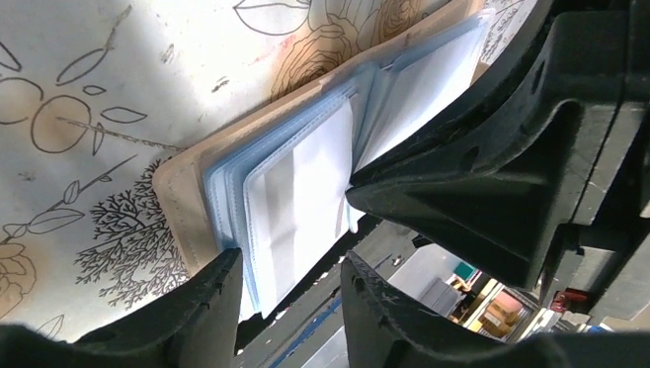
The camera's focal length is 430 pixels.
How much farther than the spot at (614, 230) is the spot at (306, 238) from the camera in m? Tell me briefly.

Approximately 0.064 m.

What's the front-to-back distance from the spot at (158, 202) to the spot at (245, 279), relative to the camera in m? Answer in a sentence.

It's 0.044 m farther away.

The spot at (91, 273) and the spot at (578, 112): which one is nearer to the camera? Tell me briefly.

The spot at (578, 112), it seems.

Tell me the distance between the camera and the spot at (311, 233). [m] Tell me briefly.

Somewhere near 0.178 m.

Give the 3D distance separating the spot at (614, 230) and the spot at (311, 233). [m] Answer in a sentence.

My estimate is 0.103 m.

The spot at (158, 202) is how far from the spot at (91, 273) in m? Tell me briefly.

Looks like 0.026 m.

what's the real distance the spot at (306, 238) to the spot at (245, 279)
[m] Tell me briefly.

Just about 0.032 m.

